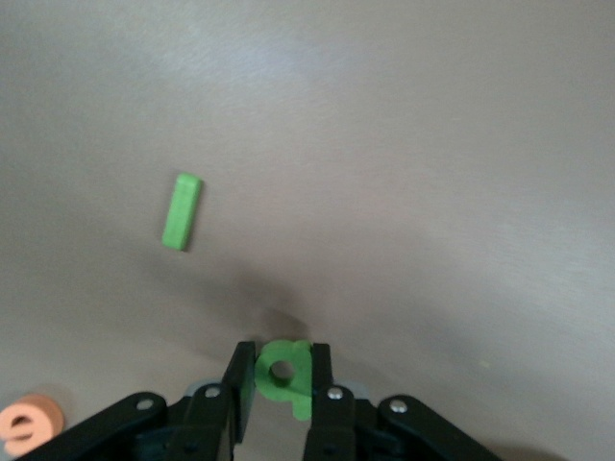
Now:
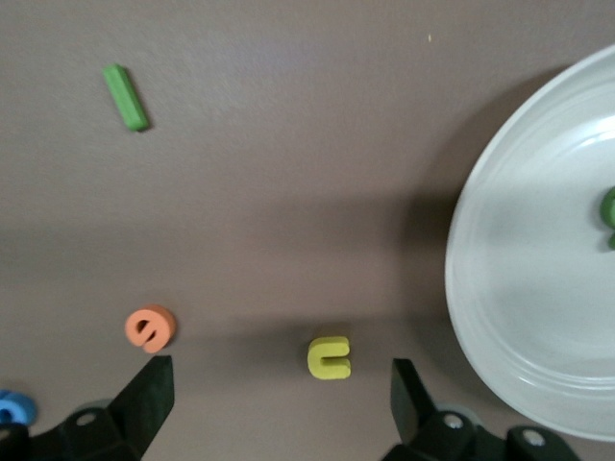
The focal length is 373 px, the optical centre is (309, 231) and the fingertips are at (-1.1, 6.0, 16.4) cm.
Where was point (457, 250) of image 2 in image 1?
out of view
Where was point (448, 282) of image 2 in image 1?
out of view
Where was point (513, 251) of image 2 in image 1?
out of view
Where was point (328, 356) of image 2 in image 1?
out of view
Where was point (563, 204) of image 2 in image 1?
out of view
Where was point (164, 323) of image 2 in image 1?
[46, 420]
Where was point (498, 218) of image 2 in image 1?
out of view
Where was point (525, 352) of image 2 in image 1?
out of view
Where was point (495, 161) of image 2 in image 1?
out of view
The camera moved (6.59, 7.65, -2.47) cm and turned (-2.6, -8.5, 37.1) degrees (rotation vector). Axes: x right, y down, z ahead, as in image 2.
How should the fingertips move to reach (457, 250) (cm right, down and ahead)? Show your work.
In image 1: out of view, so can't triangulate
Depth by eye ≈ 18.0 cm
Right of the camera = (x - centre x) × depth / focal length = (457 - 309) × 18.0 / 373 = 7.1 cm
Down from the camera = (y - centre y) × depth / focal length = (250 - 231) × 18.0 / 373 = 0.9 cm
From the fingertips = (right, down, depth) - fingertips = (7.1, 0.9, 18.0) - (-1.1, 6.0, 16.4) = (8.2, -5.1, 1.6) cm
If I closed now, would that point be between the fingertips? no
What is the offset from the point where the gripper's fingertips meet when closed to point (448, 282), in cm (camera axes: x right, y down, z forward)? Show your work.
In image 1: out of view, so can't triangulate
Depth by eye ≈ 17.5 cm
Right of the camera = (x - centre x) × depth / focal length = (448 - 309) × 17.5 / 373 = 6.5 cm
Down from the camera = (y - centre y) × depth / focal length = (282 - 231) × 17.5 / 373 = 2.4 cm
From the fingertips = (right, down, depth) - fingertips = (6.5, 2.4, 17.5) - (-1.1, 6.0, 16.4) = (7.6, -3.6, 1.1) cm
If I closed now, would that point be between the fingertips? no
